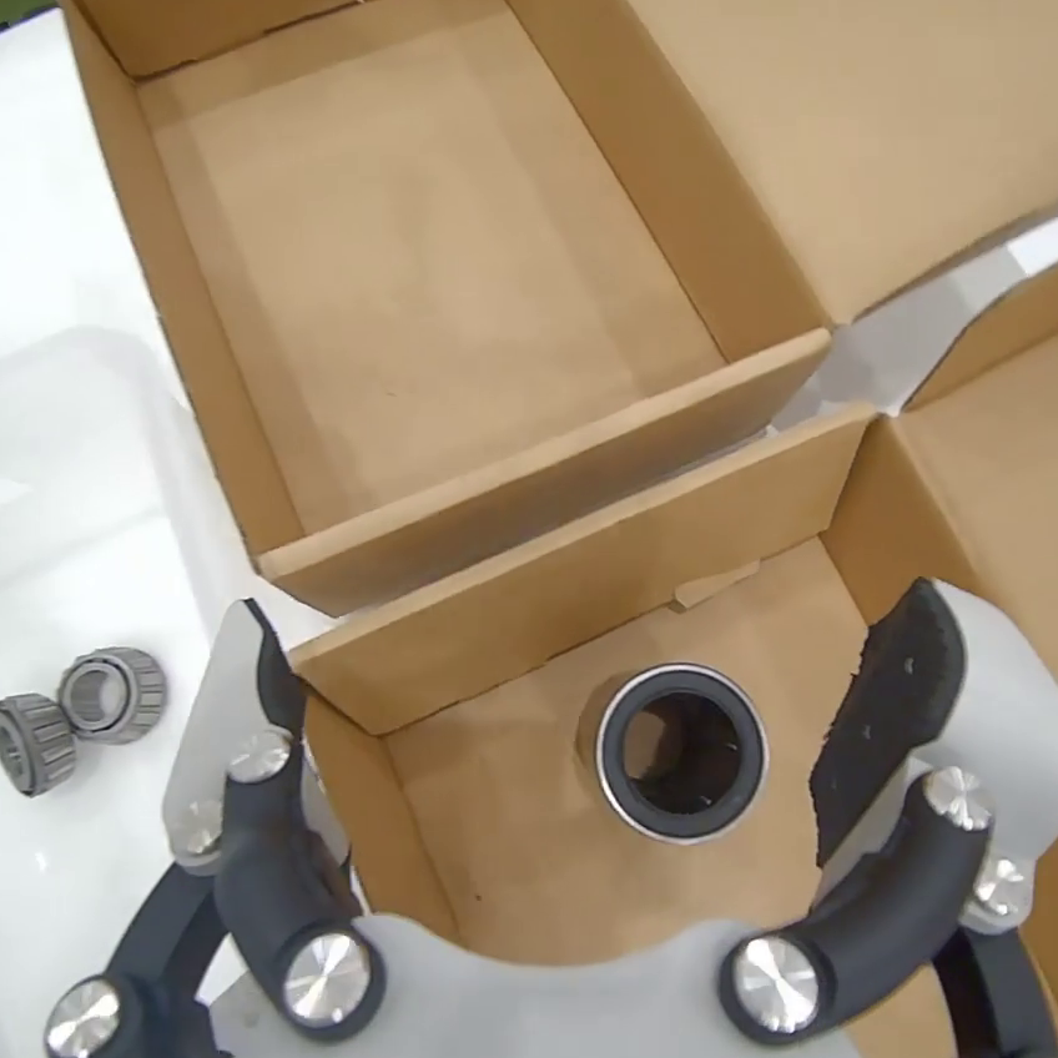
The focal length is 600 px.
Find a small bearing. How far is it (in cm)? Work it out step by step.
Pixel: (114, 690)
Opposite edges: (58, 695), (165, 695)
Apparent span = 165 - 58 = 107 px
Physical span ≈ 3.8 cm
Distance = focal length * physical span / apparent span = 600 * 3.8 / 107 = 21.3 cm
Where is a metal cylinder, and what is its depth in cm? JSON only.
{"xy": [674, 749], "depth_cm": 22.6}
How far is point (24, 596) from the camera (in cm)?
24.0
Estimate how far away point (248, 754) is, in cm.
8.5
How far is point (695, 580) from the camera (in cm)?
23.4
